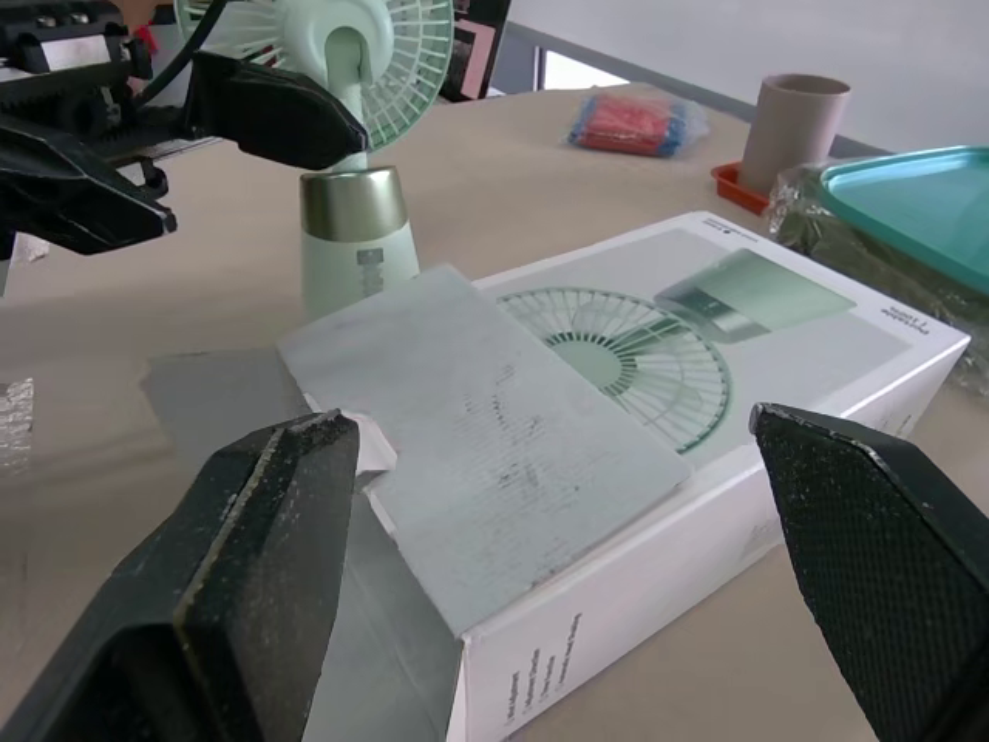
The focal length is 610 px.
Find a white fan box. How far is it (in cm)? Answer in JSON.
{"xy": [499, 586], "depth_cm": 15.2}
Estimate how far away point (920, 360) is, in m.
0.242
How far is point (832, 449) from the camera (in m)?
0.079
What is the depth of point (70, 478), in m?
0.289
